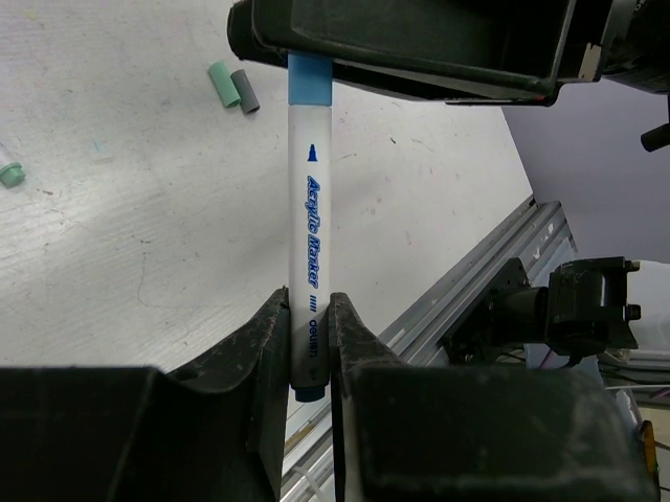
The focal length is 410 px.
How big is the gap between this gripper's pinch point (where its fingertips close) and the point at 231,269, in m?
0.151

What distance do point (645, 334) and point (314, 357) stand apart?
35.3 cm

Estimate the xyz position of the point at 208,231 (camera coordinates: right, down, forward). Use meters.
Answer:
(-0.081, -0.016, 0.281)

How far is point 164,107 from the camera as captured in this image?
0.275 meters

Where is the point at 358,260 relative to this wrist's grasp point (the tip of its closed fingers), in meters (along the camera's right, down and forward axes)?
(0.033, -0.011, 0.217)

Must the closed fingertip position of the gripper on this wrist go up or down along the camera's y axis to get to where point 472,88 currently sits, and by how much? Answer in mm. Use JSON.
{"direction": "up", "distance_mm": 62}

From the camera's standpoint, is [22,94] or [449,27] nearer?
[449,27]

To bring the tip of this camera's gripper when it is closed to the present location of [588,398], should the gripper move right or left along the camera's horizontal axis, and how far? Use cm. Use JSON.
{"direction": "right", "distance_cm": 2.6}

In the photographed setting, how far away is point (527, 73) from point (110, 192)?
0.228m

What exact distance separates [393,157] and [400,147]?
0.019 meters

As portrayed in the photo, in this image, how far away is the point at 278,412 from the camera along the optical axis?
99 mm

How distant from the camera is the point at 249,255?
298mm

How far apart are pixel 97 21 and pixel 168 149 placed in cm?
8.8

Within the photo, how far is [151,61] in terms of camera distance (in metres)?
0.274

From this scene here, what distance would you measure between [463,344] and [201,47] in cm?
36.9

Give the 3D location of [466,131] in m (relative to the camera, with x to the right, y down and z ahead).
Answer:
(0.178, -0.158, 0.523)

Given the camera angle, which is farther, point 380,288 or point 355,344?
point 380,288

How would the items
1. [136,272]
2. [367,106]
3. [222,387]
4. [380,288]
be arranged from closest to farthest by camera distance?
1. [222,387]
2. [136,272]
3. [380,288]
4. [367,106]

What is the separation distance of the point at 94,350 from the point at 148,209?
0.089m

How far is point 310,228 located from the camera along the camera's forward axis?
0.122 m

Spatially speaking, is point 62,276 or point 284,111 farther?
point 284,111

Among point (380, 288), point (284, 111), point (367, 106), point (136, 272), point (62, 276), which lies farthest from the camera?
point (367, 106)

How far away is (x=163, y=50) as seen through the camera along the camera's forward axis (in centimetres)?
28.1

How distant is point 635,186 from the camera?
588 mm

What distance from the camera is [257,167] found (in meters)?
0.314

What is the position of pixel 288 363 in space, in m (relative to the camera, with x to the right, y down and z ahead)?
(-0.011, 0.031, 0.119)

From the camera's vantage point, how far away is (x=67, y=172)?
232mm
